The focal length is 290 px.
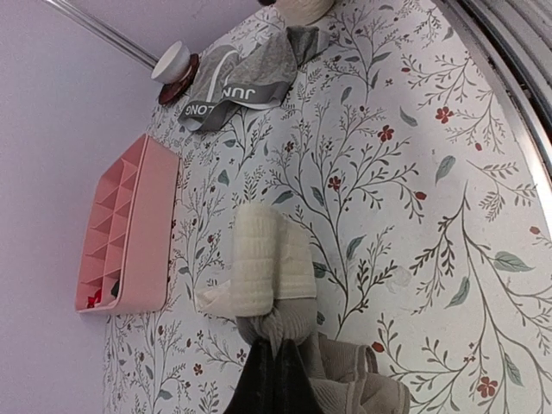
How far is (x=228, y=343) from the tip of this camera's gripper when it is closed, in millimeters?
244

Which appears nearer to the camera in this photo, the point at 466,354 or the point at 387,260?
the point at 466,354

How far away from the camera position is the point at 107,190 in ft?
1.929

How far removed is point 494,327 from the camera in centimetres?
15.9

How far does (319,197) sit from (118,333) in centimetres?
45.9

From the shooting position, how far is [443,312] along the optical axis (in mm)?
188

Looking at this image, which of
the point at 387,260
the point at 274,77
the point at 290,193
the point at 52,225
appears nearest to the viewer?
the point at 387,260

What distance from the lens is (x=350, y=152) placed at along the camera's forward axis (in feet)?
0.974

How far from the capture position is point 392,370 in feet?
0.639

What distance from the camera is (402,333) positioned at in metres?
0.203

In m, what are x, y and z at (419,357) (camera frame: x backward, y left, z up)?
(-0.186, -0.112, -0.119)

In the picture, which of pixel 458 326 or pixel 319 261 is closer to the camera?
pixel 458 326

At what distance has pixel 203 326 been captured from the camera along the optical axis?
34.0 centimetres

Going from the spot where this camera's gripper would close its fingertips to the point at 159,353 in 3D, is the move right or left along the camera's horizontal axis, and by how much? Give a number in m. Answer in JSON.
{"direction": "left", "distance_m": 0.169}

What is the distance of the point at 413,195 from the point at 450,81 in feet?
0.429

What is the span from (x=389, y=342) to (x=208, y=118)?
398 mm

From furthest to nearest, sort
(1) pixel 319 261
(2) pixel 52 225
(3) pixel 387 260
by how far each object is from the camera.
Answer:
(2) pixel 52 225 > (1) pixel 319 261 > (3) pixel 387 260

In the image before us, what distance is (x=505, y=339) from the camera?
150 millimetres

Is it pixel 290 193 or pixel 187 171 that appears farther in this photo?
pixel 187 171

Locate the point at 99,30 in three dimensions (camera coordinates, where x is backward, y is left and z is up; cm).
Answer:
(-63.8, 49.6, 49.1)

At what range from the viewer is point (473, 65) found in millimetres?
232

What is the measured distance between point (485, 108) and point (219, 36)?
2.380 ft

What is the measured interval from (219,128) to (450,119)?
35.0 centimetres

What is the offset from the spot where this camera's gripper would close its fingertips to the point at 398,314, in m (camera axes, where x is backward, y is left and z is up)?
(-0.117, -0.100, -0.038)

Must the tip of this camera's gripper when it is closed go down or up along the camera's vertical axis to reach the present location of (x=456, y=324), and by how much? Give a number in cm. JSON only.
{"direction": "down", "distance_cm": 3.9}

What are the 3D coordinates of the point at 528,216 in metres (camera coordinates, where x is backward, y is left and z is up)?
(-0.167, -0.196, -0.010)

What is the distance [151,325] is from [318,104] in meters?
0.407
